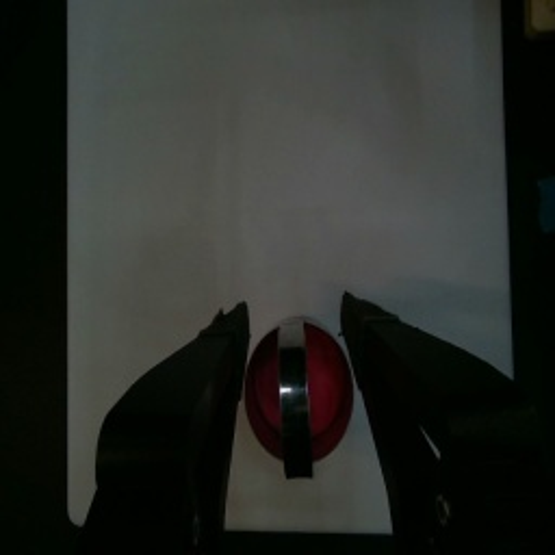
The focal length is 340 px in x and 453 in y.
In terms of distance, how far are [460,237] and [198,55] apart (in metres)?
0.20

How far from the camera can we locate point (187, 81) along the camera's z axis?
9.11 inches

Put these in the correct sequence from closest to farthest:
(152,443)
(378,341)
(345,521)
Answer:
(152,443) < (378,341) < (345,521)

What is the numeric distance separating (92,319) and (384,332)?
0.648 ft

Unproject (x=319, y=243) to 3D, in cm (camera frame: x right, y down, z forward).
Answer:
(2.8, -1.6, 21.8)

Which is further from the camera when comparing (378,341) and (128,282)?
(128,282)

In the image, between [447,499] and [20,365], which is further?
[20,365]

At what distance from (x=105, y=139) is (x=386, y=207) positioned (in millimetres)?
194

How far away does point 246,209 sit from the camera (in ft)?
0.73

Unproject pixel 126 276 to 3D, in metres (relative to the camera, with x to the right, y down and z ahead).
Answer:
(-0.099, -0.001, 0.226)

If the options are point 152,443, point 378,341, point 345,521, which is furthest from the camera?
point 345,521

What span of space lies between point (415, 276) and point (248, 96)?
0.14 meters

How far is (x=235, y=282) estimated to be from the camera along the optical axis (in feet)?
0.73

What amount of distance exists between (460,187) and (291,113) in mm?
113

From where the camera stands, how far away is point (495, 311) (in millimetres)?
205

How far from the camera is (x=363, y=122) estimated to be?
0.721ft

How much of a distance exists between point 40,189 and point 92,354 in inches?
3.73

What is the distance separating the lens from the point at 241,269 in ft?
0.72

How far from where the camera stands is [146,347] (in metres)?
0.22

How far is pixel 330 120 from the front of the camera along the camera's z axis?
0.22 metres

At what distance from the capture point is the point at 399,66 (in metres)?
0.22

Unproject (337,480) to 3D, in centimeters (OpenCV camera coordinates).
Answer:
(3.7, 9.2, 20.4)

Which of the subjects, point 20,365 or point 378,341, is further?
point 20,365
